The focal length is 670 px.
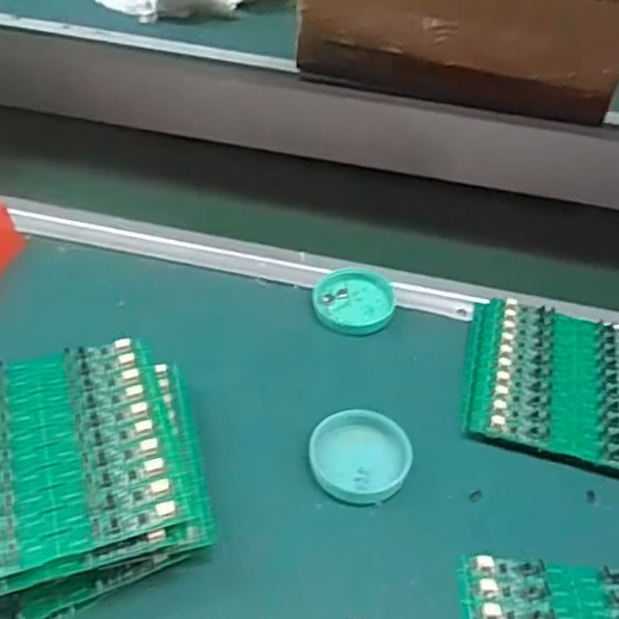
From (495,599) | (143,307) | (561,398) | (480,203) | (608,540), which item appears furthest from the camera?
(480,203)

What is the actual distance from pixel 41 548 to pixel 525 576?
0.858 ft

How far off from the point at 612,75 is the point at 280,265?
503mm

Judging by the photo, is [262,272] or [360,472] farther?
[262,272]

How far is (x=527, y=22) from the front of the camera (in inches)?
29.34

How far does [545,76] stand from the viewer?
78.8cm

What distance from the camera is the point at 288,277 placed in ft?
1.882

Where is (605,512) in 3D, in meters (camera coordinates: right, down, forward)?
(0.188, 0.128, 0.428)

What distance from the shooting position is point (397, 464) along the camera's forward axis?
1.431 feet

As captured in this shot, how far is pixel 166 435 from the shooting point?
390 mm

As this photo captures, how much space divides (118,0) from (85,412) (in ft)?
2.883

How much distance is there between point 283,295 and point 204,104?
40.7cm

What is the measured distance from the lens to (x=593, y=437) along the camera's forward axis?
0.455 meters

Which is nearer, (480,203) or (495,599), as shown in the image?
(495,599)

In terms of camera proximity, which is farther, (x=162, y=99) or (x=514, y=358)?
(x=162, y=99)

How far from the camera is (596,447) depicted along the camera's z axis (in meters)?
0.450

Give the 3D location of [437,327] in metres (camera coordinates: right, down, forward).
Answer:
(0.104, 0.014, 0.547)

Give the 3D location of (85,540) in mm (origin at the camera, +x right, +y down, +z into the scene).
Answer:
(-109, 113, 339)

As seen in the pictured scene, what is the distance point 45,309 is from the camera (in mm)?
538

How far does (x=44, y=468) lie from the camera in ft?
1.210

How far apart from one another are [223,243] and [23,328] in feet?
0.588

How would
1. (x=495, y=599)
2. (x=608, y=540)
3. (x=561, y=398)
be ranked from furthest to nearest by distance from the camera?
(x=561, y=398), (x=608, y=540), (x=495, y=599)

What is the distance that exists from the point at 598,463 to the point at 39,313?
42.2 centimetres
